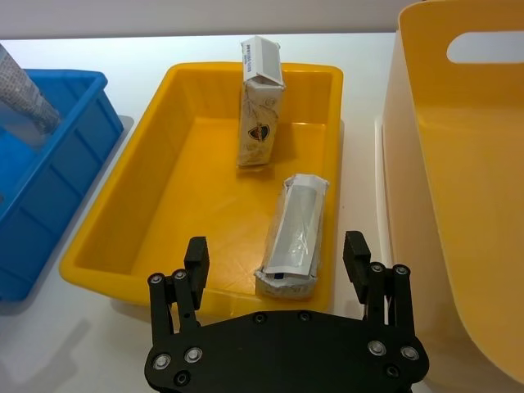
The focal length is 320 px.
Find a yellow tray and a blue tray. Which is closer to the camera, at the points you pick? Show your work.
Yellow tray: at (175, 187), depth ≈ 32.8 cm
Blue tray: at (44, 184), depth ≈ 28.2 cm
Comparison: 28.2 < 32.8
Closer to the camera: blue tray
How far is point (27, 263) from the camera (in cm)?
27.5
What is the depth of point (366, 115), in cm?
37.4
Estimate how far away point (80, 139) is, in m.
0.320
